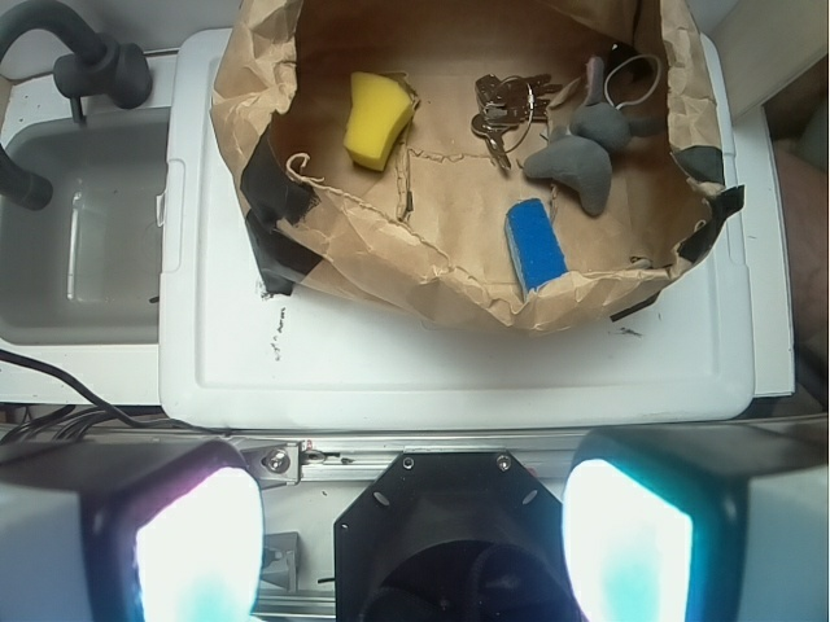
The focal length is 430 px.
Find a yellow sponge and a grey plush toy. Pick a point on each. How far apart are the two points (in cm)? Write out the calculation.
Yellow sponge: at (375, 121), depth ≈ 26.9 cm
Grey plush toy: at (582, 143), depth ≈ 26.4 cm
Difference across the image ≈ 13.2 cm
Depth difference = 26.9 - 26.4 = 0.5 cm
Straight-line distance = sqrt(difference across the image^2 + depth difference^2) = sqrt(13.2^2 + 0.5^2) = 13.2 cm
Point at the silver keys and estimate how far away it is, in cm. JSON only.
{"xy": [506, 105], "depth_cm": 29.9}
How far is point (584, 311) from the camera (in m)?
0.174
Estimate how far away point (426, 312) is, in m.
0.195
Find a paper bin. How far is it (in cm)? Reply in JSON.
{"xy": [389, 246], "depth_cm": 16.9}
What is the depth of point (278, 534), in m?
0.291
